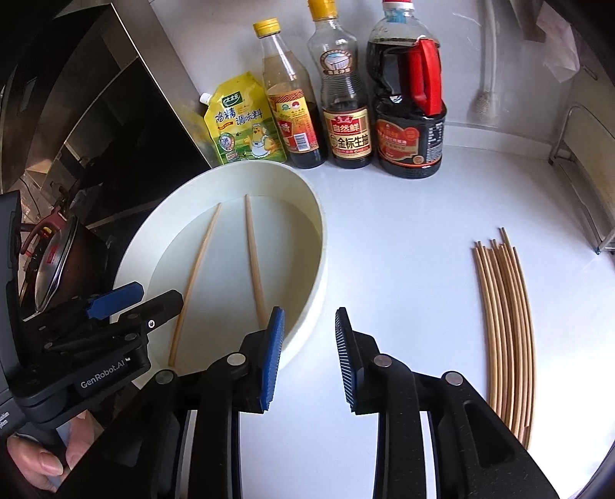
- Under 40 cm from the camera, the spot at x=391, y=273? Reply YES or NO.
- YES
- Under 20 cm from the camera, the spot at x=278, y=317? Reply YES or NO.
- YES
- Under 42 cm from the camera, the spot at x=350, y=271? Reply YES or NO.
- YES
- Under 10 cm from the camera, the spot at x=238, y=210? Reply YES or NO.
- NO
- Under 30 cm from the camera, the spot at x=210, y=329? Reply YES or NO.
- YES
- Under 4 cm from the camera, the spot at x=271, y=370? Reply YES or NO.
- NO
